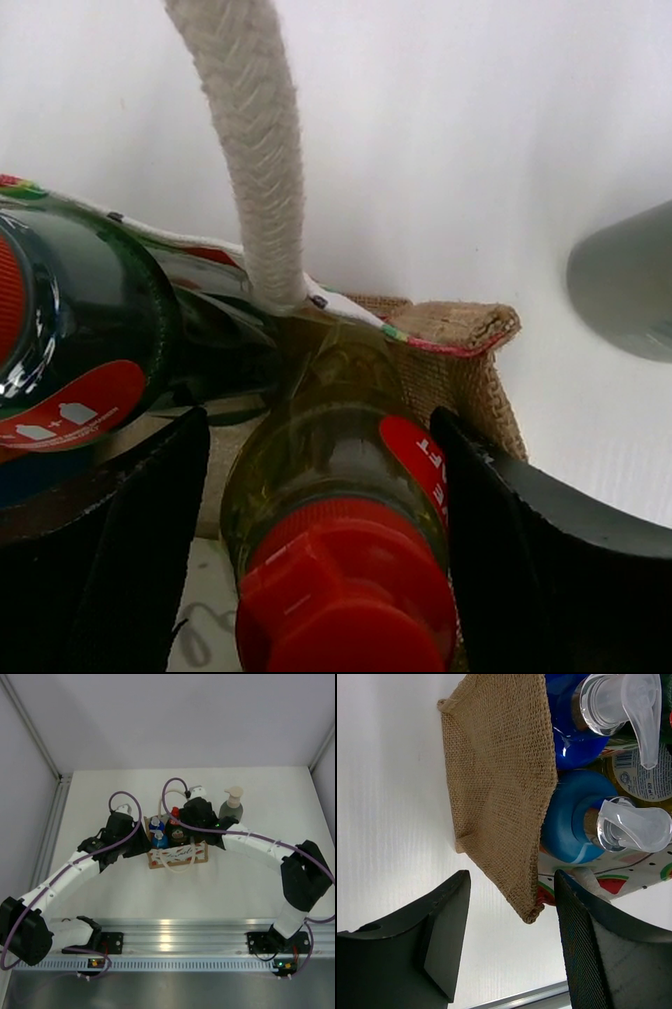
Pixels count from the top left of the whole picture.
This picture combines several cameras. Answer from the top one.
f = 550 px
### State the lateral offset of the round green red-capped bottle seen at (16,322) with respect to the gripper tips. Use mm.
left by 43 millimetres

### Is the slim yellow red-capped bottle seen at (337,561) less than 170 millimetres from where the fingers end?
yep

